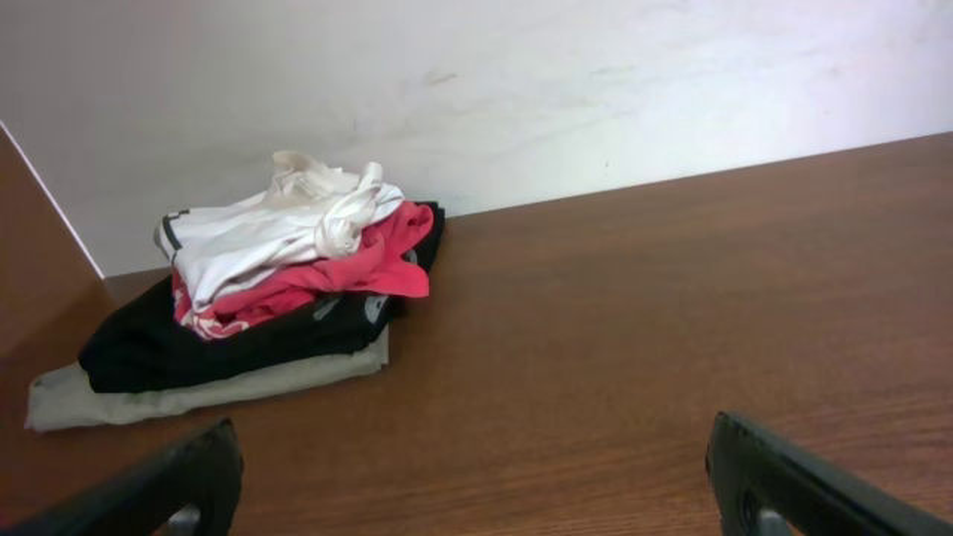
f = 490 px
The dark garment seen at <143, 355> - right of the hand or not? (yes/no)
Answer:
No
Forward distance along the gripper's axis, fingertips to the dark garment?
Answer:
Looks like 245 millimetres.
Compute the distance along the gripper's forward axis from the finger tips to the white cloth seen at <295, 224>.
Answer:
I'd say 298 millimetres.
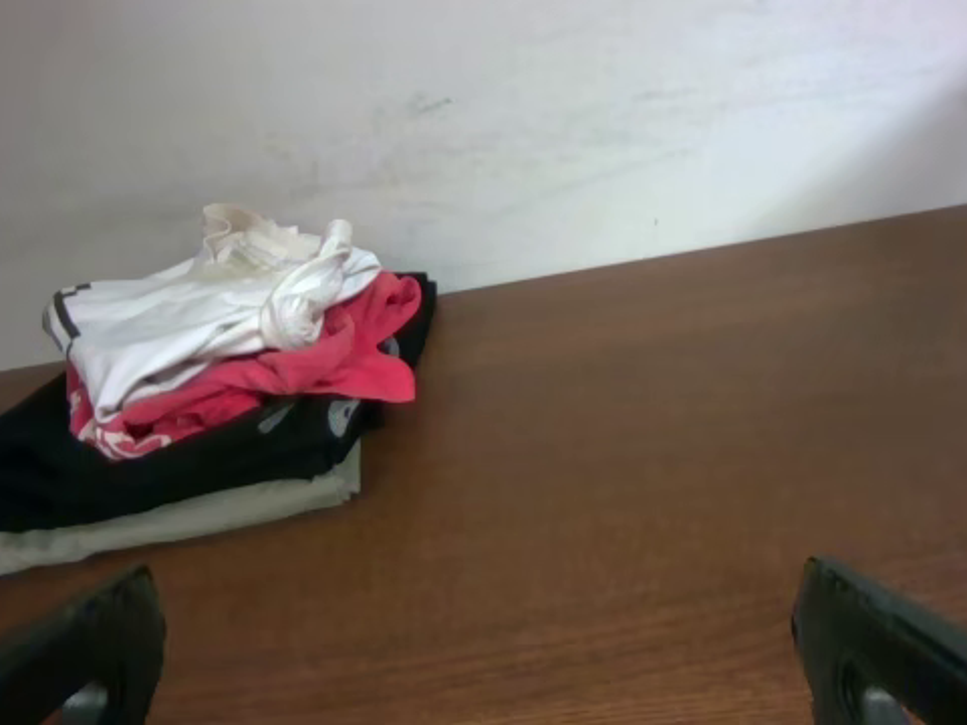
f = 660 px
The dark garment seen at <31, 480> - right of the hand or not? (yes/no)
Answer:
No
Forward distance along the gripper's axis, fingertips to the dark garment?
Answer:
Looks like 244 millimetres.
Compute the distance along the gripper's forward axis from the finger tips to the white cloth seen at <236, 303>.
Answer:
I'd say 296 millimetres.
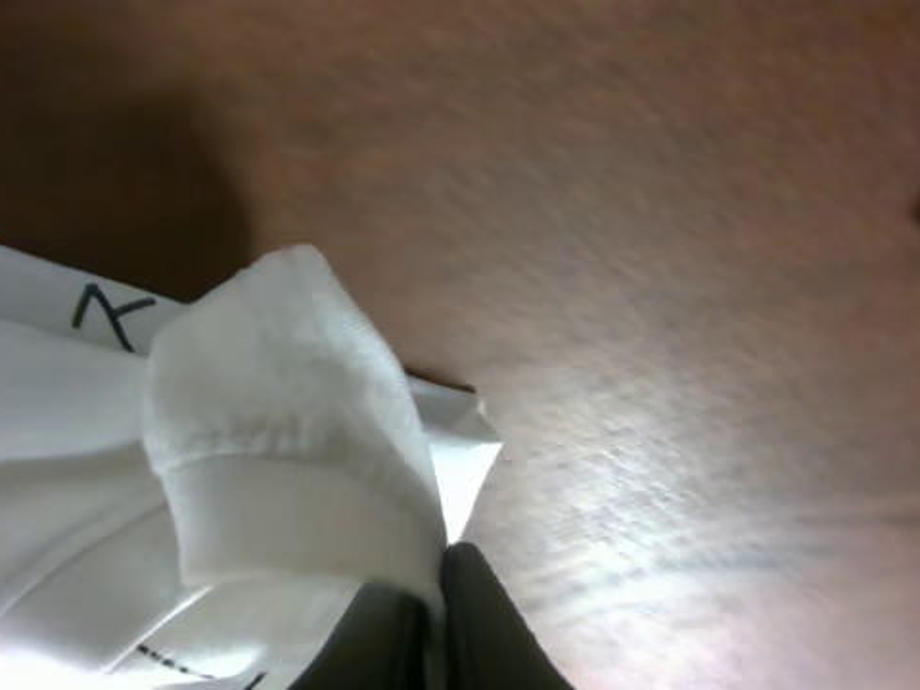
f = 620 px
The white cloth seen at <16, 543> - right of the hand or not? (yes/no)
Answer:
No
Forward distance along the gripper's axis, fingertips to the white cloth?
Answer:
Looks like 33 millimetres.
